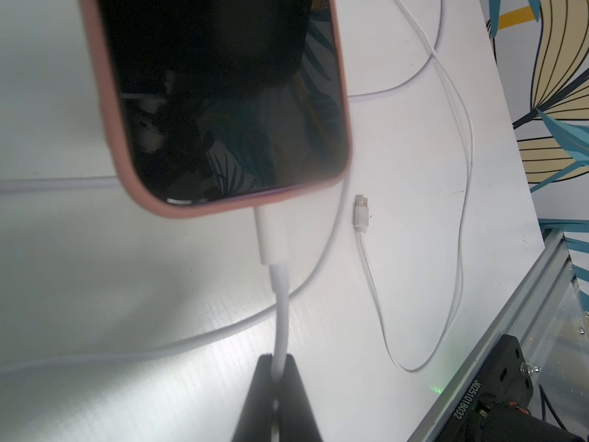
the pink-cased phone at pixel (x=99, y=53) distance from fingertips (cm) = 9.9
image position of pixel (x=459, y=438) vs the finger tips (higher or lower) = lower
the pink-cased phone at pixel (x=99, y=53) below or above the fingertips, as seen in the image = above
